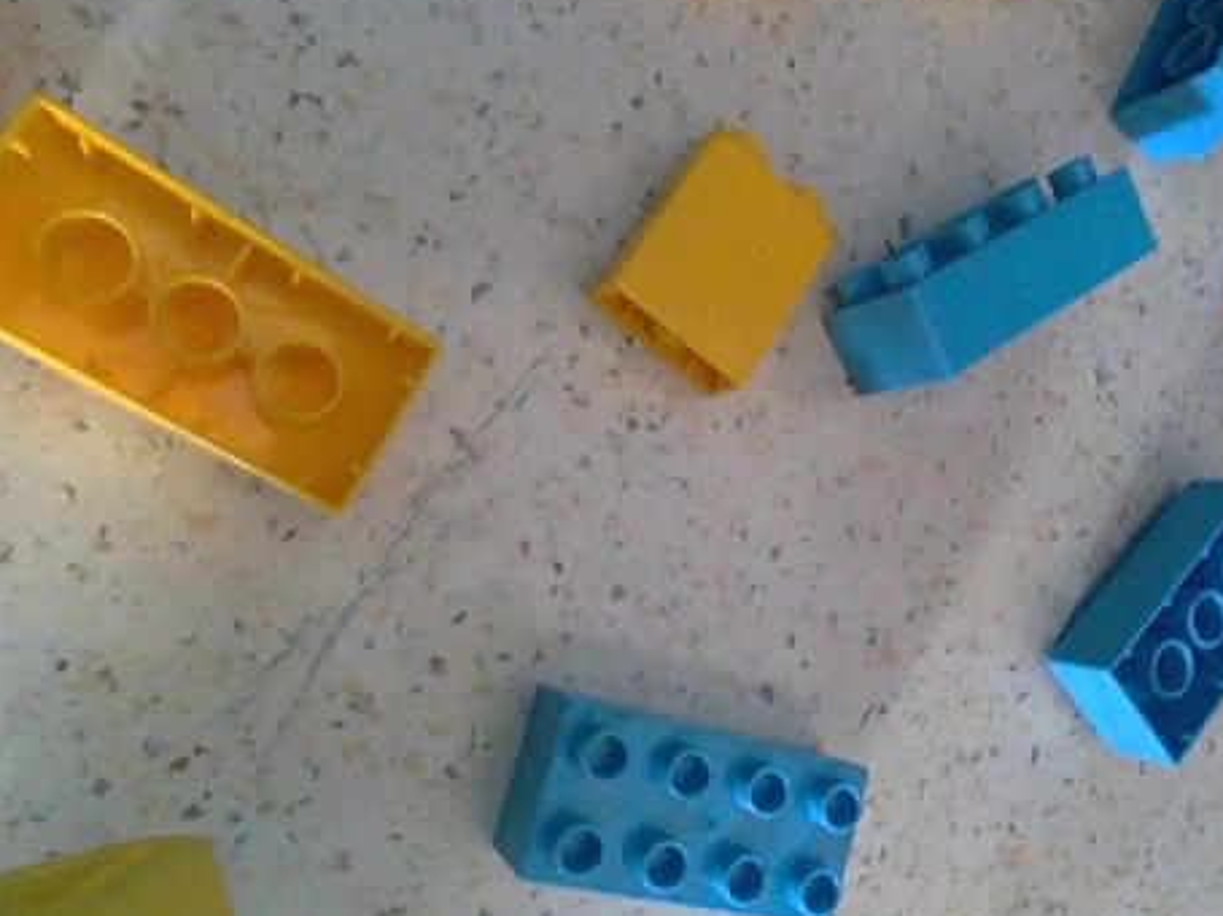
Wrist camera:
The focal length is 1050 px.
- longest extent of the light blue brick at pixel (680, 806) (inches): 2.6
- line length the orange-yellow brick at pixel (165, 300) to the light blue brick at pixel (680, 806) (inches): 4.6
- grip width for the light blue brick at pixel (680, 806) (inches): 1.2
- camera depth of the orange-yellow brick at pixel (165, 300) (inches): 5.9
